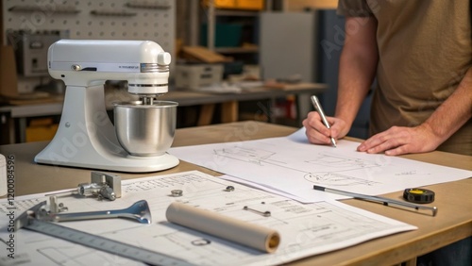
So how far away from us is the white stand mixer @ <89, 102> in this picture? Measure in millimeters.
2252 mm
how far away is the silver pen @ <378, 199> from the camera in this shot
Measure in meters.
1.89 m
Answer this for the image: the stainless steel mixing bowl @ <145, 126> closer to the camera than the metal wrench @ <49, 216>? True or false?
false
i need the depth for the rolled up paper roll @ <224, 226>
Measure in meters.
1.64 m
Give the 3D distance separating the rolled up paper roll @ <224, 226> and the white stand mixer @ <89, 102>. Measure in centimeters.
75 cm
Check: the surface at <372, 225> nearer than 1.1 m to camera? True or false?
false
